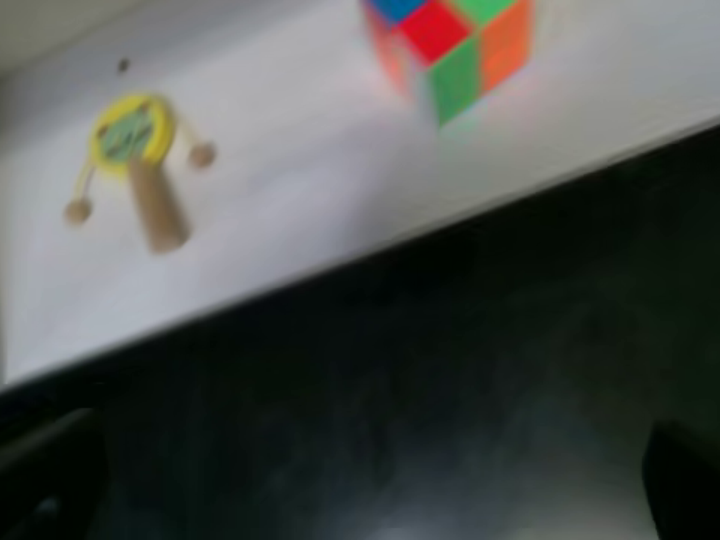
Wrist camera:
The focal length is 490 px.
The camera sees the point at (281, 176) at a depth of 11.2in.
The camera sees the point at (164, 104) at a depth of 12.6in.
The camera sees the point at (561, 411) at a depth of 10.9in.
The camera sees the point at (188, 71) at a depth of 12.6in.
The camera sees the point at (365, 144) at a depth of 11.0in.
The camera sees the point at (135, 131) at a depth of 12.5in.
